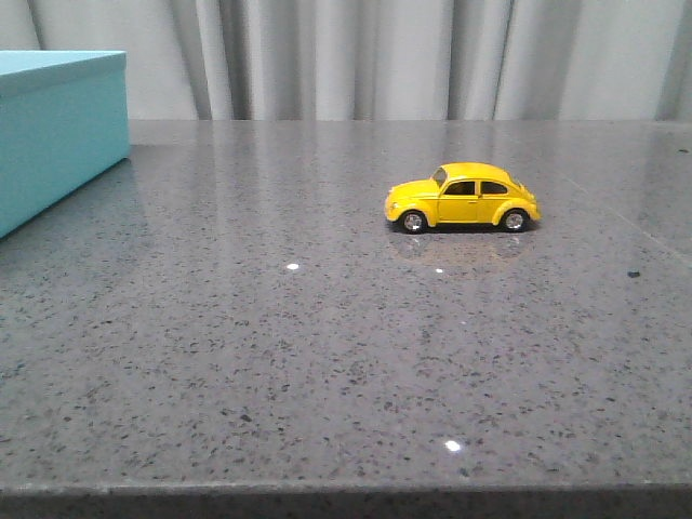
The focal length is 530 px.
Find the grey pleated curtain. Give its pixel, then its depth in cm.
(189, 61), 78.9 cm
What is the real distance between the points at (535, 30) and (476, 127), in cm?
14.4
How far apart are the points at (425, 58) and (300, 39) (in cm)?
20.8
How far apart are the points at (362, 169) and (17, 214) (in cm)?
57.7
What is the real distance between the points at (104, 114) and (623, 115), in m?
0.684
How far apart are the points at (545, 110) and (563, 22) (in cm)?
12.1
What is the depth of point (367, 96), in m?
0.817
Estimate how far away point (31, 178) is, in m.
0.371
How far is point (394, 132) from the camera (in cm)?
77.5
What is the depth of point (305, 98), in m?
0.843
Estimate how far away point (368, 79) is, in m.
0.807
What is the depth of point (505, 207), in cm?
35.5
